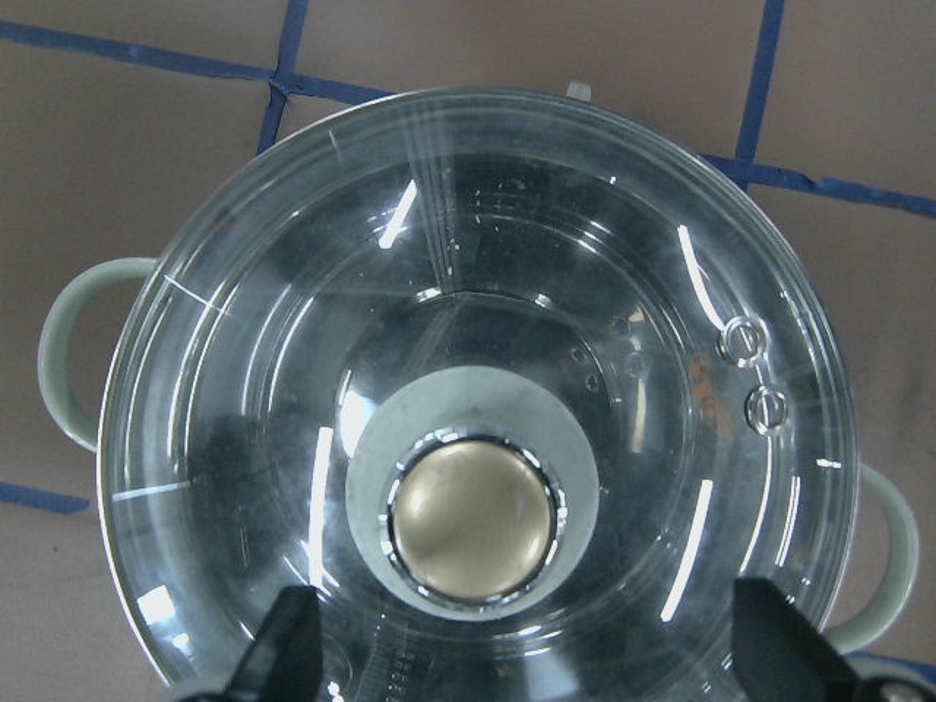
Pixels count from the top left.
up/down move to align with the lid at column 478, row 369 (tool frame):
up: 5.0 cm
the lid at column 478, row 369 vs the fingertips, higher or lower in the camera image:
higher
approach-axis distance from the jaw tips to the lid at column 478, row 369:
2.8 cm
